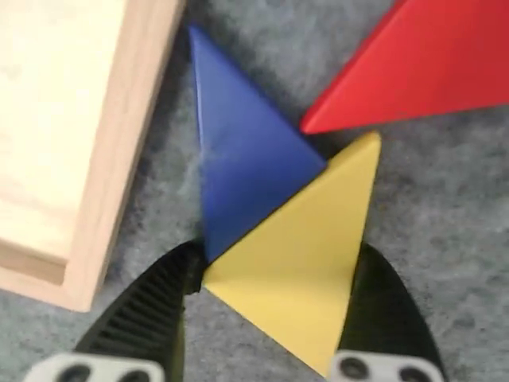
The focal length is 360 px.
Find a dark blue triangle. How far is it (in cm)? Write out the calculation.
Position in the image: (239, 152)
Endpoints: (199, 144), (302, 137)
Size in the image = √((302 − 199)² + (144 − 137)²) = 103 px
True size ≈ 2.7 cm
Depth = focal length × true size / size in the image = 360 × 2.7 / 103 = 9.4 cm
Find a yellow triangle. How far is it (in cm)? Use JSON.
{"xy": [294, 263], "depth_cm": 10.7}
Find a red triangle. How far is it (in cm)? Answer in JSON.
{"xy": [421, 72], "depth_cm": 8.4}
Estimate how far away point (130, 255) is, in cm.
12.3
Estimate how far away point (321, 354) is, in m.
0.127
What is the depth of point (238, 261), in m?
0.109
